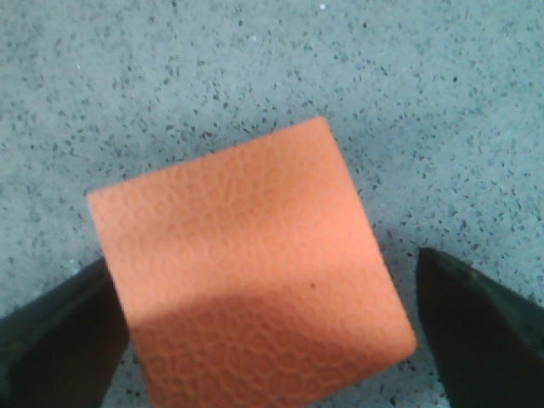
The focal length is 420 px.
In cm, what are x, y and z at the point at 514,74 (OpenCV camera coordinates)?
(10.7, -4.9, 18.7)

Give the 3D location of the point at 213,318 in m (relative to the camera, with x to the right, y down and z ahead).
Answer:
(-0.013, 0.029, 0.090)

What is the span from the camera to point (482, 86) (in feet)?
0.60

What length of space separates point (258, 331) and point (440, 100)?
0.14 m

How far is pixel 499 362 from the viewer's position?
0.08 metres

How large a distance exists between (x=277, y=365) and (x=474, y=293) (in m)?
0.04

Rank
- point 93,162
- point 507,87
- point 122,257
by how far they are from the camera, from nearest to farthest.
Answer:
point 122,257, point 93,162, point 507,87

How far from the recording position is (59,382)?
7.8 centimetres

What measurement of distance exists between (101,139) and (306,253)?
0.347 feet

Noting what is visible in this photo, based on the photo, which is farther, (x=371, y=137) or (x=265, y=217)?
(x=371, y=137)

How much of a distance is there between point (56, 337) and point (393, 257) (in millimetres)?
119

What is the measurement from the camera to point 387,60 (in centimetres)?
18.3

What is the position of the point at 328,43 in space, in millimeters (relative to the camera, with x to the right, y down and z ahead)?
(24, -62, 183)

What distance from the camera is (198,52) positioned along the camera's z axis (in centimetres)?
17.7

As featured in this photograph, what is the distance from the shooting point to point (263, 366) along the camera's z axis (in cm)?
8.8

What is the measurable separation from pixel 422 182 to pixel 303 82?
0.208 feet

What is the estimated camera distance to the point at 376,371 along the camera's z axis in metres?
0.09

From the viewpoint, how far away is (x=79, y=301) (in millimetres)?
84

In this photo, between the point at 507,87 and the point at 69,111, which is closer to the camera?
the point at 69,111

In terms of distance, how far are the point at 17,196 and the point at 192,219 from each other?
0.311 ft

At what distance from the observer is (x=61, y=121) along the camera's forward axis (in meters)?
0.16

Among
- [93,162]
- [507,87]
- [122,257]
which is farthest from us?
[507,87]

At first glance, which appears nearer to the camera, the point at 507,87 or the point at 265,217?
the point at 265,217
